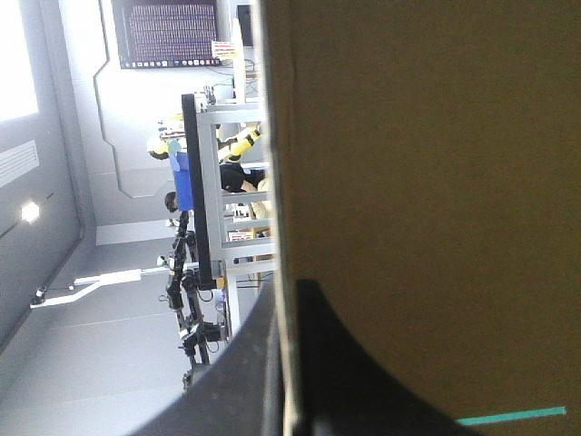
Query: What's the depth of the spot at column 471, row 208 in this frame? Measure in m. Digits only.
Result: 0.14
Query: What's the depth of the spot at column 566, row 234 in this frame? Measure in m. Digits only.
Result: 0.15
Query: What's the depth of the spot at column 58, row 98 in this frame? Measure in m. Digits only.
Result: 5.40
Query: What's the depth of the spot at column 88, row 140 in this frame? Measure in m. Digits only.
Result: 5.70
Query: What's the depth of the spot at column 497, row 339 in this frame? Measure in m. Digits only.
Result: 0.15
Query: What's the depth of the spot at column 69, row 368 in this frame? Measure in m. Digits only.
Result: 4.04
